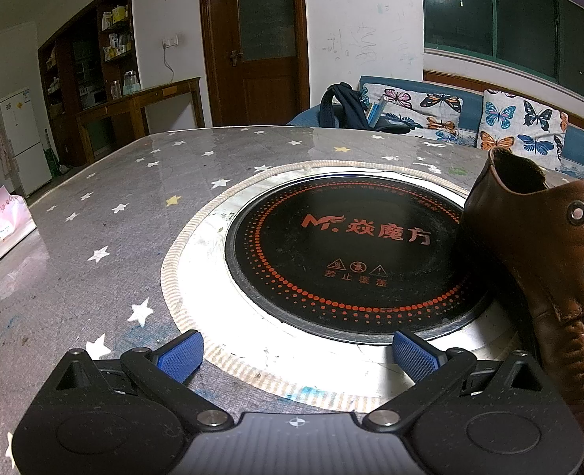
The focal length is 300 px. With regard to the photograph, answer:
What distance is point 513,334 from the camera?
0.448 ft

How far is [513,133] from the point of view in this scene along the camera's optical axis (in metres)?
1.26

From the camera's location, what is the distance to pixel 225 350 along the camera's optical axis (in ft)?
0.48

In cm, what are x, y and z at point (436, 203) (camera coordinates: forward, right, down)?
(28.1, 15.0, -3.8)

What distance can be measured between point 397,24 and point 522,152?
1100 millimetres

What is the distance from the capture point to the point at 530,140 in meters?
1.22

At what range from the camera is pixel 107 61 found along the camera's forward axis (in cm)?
229.1

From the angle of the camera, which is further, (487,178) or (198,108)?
(198,108)

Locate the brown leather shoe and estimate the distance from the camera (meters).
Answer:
(550, 269), 0.100 meters

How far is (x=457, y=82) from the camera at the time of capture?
162.3 cm

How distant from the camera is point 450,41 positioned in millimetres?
1787

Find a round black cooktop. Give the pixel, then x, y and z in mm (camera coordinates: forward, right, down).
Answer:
(356, 253), at (218, 49, 12)

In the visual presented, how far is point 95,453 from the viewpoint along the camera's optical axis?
36 millimetres

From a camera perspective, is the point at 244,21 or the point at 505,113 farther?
the point at 244,21

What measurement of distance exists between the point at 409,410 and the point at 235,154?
1.396 feet

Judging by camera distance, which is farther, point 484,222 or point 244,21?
point 244,21

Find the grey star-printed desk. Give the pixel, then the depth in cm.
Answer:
(99,229), 27.3 cm

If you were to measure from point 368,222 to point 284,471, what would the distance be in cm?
23.2

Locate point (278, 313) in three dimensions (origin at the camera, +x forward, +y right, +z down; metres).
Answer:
(0.173, -0.008, 0.046)

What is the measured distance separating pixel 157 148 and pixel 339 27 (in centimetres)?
170.4
